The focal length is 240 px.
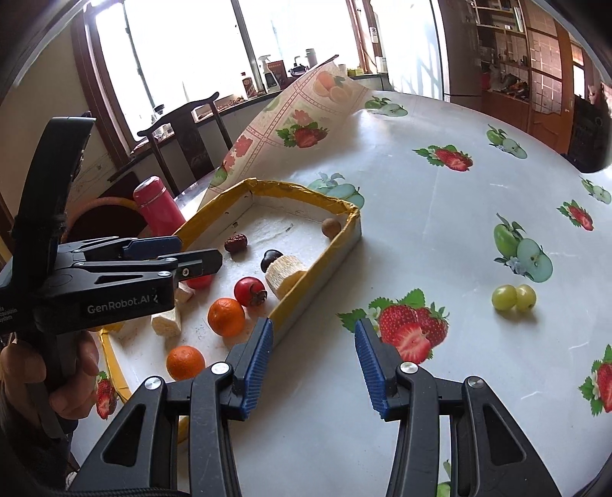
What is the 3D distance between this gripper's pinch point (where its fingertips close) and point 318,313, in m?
0.080

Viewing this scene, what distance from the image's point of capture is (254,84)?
3.370ft

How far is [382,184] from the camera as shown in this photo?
0.938ft

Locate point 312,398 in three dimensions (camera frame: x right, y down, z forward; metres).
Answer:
(0.000, 0.103, 0.157)

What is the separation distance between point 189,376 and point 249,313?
85mm

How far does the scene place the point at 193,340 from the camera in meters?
0.208

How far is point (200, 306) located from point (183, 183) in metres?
1.116

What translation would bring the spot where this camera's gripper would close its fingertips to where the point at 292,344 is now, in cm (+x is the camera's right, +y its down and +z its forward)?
(-1.8, 3.3, 6.3)

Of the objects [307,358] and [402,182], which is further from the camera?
[402,182]

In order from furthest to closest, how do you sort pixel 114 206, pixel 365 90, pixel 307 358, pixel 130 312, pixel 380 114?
pixel 114 206
pixel 365 90
pixel 380 114
pixel 307 358
pixel 130 312

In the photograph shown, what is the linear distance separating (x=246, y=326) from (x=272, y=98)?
4.383ft

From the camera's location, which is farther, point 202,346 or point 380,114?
point 380,114

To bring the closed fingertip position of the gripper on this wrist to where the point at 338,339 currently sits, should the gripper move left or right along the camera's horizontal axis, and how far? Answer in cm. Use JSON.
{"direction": "right", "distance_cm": 2.1}

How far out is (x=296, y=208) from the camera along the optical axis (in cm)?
30.0

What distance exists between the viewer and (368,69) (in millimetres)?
1280

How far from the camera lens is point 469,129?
0.315m

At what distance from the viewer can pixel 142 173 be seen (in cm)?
93.4

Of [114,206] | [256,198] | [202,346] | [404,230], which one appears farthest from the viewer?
[114,206]

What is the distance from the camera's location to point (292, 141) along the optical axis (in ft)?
1.283

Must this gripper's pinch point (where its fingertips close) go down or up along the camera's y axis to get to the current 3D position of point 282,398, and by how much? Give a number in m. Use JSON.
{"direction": "down", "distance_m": 0.069}

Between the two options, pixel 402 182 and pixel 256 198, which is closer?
pixel 402 182

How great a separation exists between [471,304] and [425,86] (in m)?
1.586

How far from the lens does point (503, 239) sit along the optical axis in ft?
0.657

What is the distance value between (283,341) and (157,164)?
4.057 feet

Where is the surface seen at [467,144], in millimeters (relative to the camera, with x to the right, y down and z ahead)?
(261, -200, 297)

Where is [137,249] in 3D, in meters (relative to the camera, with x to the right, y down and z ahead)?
(-0.145, -0.011, 0.156)

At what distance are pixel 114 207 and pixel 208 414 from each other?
1374mm
